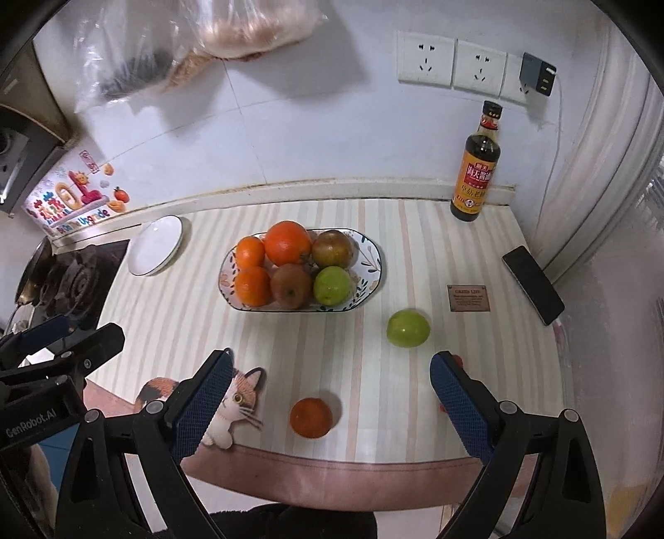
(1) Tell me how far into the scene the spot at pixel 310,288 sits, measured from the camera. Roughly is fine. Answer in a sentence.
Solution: From where the picture was taken, the spot at pixel 310,288 is about 14 inches away.
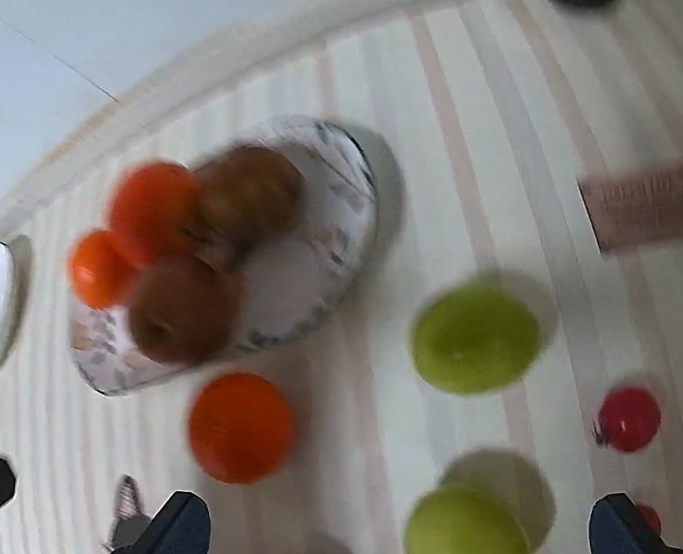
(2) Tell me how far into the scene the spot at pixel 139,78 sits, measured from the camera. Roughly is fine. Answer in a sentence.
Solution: From where the picture was taken, the spot at pixel 139,78 is about 16 inches away.
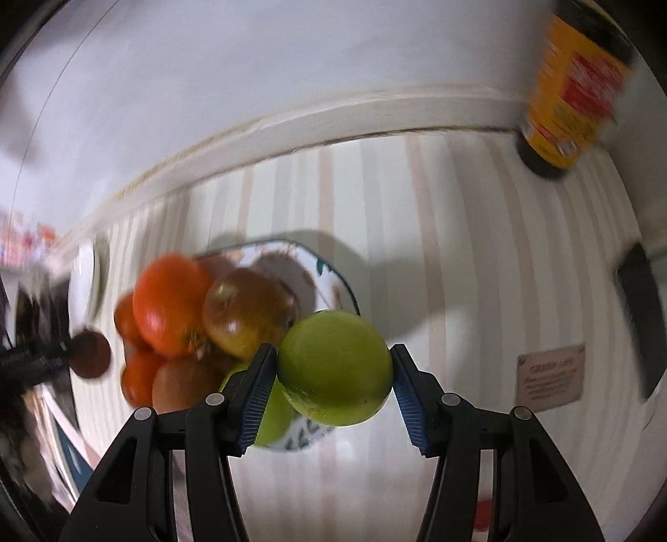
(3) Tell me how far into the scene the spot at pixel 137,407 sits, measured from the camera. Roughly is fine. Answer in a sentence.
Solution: From where the picture was taken, the spot at pixel 137,407 is about 7 inches away.
